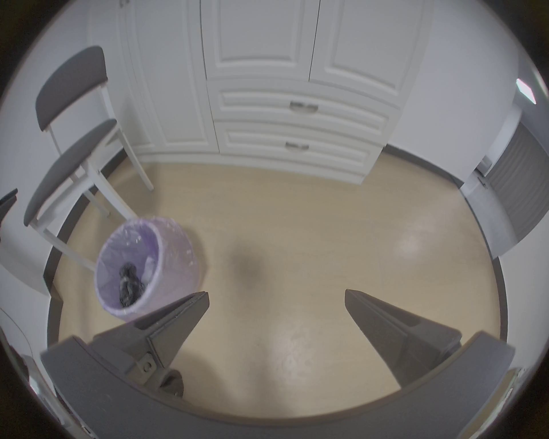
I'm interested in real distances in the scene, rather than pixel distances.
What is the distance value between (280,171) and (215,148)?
0.371 metres

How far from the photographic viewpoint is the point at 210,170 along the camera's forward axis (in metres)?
0.775

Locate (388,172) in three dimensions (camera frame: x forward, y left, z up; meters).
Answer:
(0.894, -0.837, 0.344)

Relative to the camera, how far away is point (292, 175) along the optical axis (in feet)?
2.540

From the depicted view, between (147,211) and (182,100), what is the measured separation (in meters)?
0.556

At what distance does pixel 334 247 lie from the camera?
55.3 cm

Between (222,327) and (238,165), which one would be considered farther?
(238,165)

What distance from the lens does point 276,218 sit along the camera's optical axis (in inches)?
24.21

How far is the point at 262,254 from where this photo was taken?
1.720 feet

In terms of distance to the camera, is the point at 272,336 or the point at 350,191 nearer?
the point at 272,336

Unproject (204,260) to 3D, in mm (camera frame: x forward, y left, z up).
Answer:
(495, 251, -148)

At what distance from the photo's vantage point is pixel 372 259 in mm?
527

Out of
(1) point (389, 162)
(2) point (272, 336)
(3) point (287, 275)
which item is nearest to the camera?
(2) point (272, 336)

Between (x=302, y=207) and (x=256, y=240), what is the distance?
25.3 centimetres

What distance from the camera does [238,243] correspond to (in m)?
0.541

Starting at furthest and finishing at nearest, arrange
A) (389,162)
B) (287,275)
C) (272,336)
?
(389,162), (287,275), (272,336)

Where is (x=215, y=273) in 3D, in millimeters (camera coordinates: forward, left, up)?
(474, 203, -184)

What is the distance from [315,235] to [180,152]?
0.877m

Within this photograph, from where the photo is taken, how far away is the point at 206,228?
1.869 ft

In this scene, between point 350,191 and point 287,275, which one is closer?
point 287,275

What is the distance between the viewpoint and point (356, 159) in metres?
0.635

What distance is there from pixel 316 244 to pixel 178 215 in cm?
60.1

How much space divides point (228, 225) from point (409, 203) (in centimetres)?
105.4
